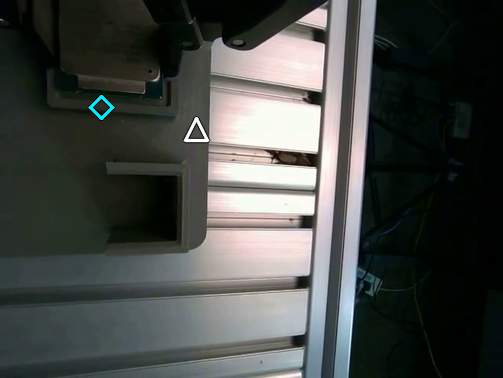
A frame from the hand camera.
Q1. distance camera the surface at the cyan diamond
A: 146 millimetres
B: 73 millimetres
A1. A

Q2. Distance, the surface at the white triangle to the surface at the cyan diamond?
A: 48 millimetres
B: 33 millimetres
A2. A

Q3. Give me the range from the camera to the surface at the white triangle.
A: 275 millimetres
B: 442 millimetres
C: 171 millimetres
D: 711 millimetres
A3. C

